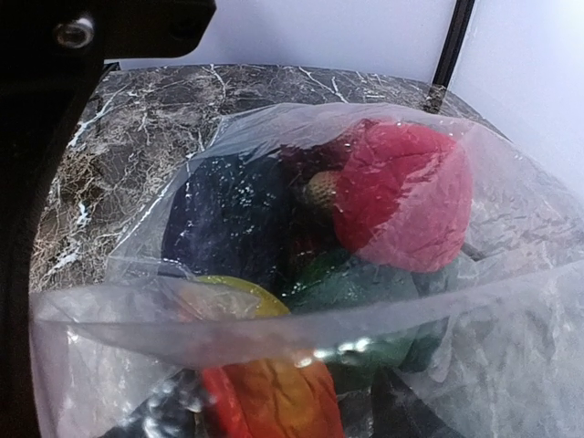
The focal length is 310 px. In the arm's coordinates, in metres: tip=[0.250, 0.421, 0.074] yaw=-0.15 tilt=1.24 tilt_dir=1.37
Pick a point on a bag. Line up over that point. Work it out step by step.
Bag: pixel (511, 237)
Where the gripper would land: (268, 412)
Gap right in the picture ~ 0.224 m
Gap up in the picture ~ 0.130 m
Picture right, in the arm's axes = (cos(yaw), sin(yaw)) = (cos(-0.15), sin(-0.15)) = (0.989, -0.149)
Picture up, in the arm's axes = (-sin(yaw), cos(yaw)) = (0.149, 0.989)
Move = gap right * picture right + gap up * picture up = 0.224 * (0.989, -0.149) + 0.130 * (0.149, 0.989) = (0.241, 0.095) m
Goal = tip + move = (0.250, 0.421) + (0.241, 0.095) = (0.491, 0.516) m
Distance to move = sqrt(0.241**2 + 0.095**2) = 0.259 m
Lined up before moving (within 0.02 m)? 0.259 >= 0.02, so no
